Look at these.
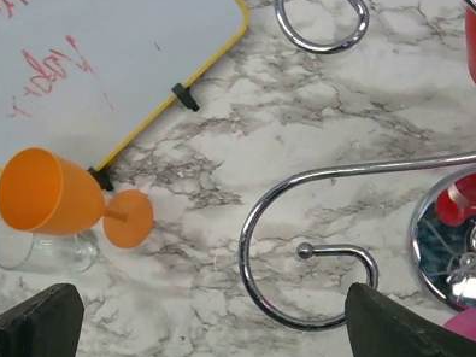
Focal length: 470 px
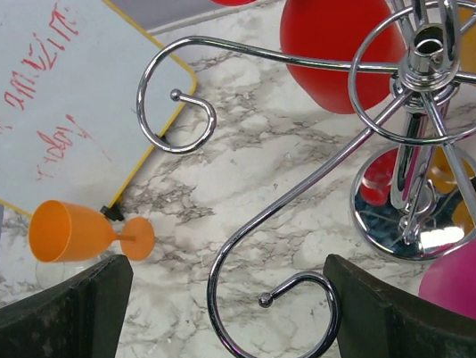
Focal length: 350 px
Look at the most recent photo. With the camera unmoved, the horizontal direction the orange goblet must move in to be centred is right.
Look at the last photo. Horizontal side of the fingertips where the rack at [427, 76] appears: right
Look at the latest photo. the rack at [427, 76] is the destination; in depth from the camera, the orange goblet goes closer
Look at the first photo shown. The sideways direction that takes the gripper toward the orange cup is left.
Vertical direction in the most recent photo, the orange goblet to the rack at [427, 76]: up.
